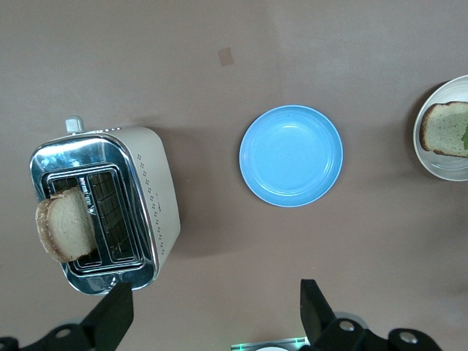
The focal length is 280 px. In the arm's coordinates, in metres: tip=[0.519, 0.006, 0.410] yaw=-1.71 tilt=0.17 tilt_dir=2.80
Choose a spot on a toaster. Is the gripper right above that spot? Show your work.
Toaster: pixel (118, 166)
Spot straight below the gripper: (238, 157)
Offset right in the image ≈ -0.162 m
Offset up in the image ≈ 0.023 m (measured parallel to the ground, though from here the point appears below the landing spot)
Image right, in the arm's axes = (cos(yaw), sin(yaw)) = (cos(-1.71), sin(-1.71)) = (-0.139, -0.990)
Image up, in the arm's axes = (-sin(yaw), cos(yaw)) = (0.990, -0.139)
Move = offset right × image right + offset up × image up = -0.162 × (-0.139, -0.990) + 0.023 × (0.990, -0.139) = (0.045, 0.157) m
New position = tip + move = (0.519, 0.006) + (0.045, 0.157) = (0.564, 0.163) m
Length of the move = √(0.045² + 0.157²) = 0.163 m
Lined up (within 0.02 m)? 0.163 ≥ 0.02, so no
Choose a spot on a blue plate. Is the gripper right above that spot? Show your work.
Blue plate: pixel (291, 146)
Spot straight below the gripper: (238, 157)
Offset right in the image ≈ 0.105 m
Offset up in the image ≈ 0.023 m
Image right, in the arm's axes = (cos(yaw), sin(yaw)) = (cos(-1.71), sin(-1.71)) = (-0.139, -0.990)
Image up, in the arm's axes = (-sin(yaw), cos(yaw)) = (0.990, -0.139)
Move = offset right × image right + offset up × image up = 0.105 × (-0.139, -0.990) + 0.023 × (0.990, -0.139) = (0.008, -0.107) m
New position = tip + move = (0.519, 0.006) + (0.008, -0.107) = (0.527, -0.101) m
Length of the move = √(0.008² + (-0.107)²) = 0.107 m
Lined up (within 0.02 m)? 0.107 ≥ 0.02, so no
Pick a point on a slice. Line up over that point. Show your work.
Slice: pixel (66, 228)
Spot straight below the gripper: (238, 157)
Offset right in the image ≈ -0.235 m
Offset up in the image ≈ -0.059 m
Image right, in the arm's axes = (cos(yaw), sin(yaw)) = (cos(-1.71), sin(-1.71)) = (-0.139, -0.990)
Image up, in the arm's axes = (-sin(yaw), cos(yaw)) = (0.990, -0.139)
Move = offset right × image right + offset up × image up = -0.235 × (-0.139, -0.990) + (-0.059) × (0.990, -0.139) = (-0.026, 0.241) m
New position = tip + move = (0.519, 0.006) + (-0.026, 0.241) = (0.493, 0.247) m
Length of the move = √((-0.026)² + 0.241²) = 0.242 m
Already lined up (within 0.02 m)? 0.242 ≥ 0.02, so no
